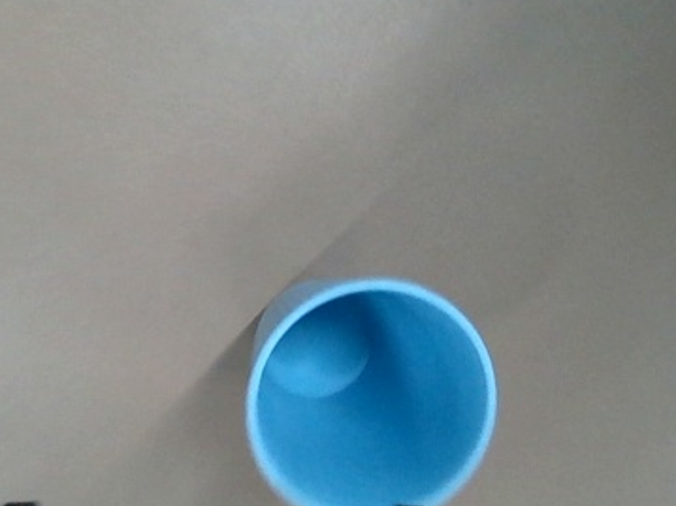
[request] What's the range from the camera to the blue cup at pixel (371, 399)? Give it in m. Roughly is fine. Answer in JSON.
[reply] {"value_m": 0.32}
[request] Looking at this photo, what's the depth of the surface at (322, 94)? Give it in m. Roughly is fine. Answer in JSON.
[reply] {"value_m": 0.33}
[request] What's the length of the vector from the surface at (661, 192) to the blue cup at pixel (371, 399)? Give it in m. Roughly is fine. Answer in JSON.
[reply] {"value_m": 0.18}
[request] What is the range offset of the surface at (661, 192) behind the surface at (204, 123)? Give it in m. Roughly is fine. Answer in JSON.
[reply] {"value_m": 0.05}
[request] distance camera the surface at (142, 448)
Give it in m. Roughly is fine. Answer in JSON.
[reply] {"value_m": 0.33}
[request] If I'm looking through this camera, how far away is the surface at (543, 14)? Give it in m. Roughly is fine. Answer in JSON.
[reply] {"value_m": 0.35}
